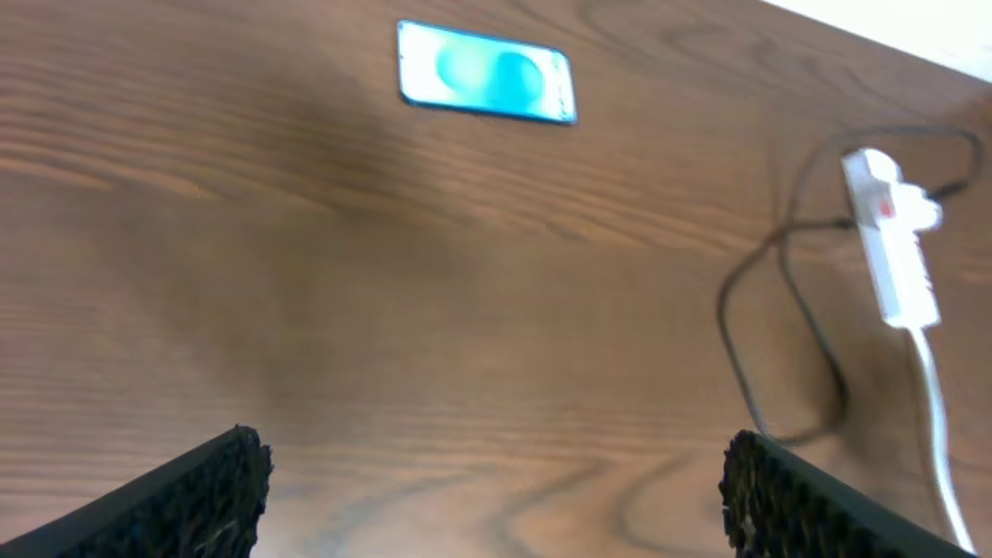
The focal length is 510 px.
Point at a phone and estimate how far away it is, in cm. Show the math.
Position in the image: (473, 72)
Opposite edges: (399, 60), (571, 83)
Size in pixels = sqrt((571 - 399)^2 + (83 - 60)^2) = 174 px
Physical size ≈ 15.4 cm
Distance from the camera = focal length * physical size / size in pixels = 510 * 15.4 / 174 = 45.1 cm
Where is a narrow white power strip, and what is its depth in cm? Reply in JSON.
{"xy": [896, 211], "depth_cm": 52.4}
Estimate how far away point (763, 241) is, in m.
0.507
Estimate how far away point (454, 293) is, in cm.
37.3
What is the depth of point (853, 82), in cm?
64.9
